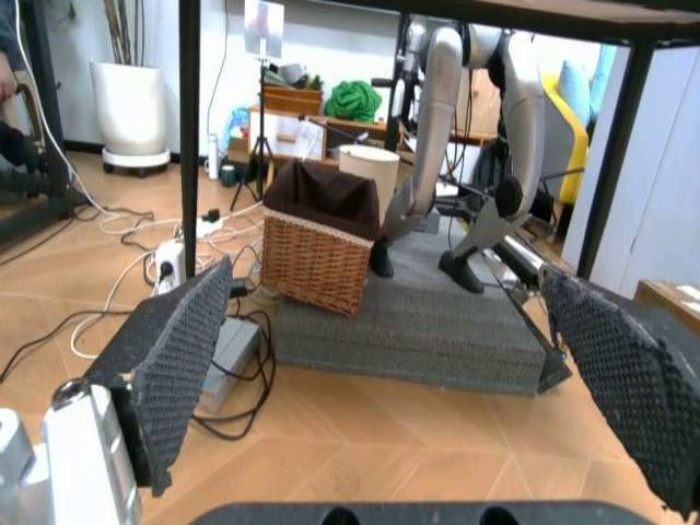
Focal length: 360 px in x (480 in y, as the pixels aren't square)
**Question:** distance camera the wicker basket near [321, 246]
Measure in m. Roughly is fine.
**Answer:** around 0.95 meters

**Question:** What's the camera depth reading for the surface at [270, 436], in m? Roughly is fine.
**Answer:** around 0.80 meters

**Question:** How far is the wicker basket near [321, 246] to the surface at [144, 365], in m? Roughly is fine.
**Answer:** around 0.88 meters

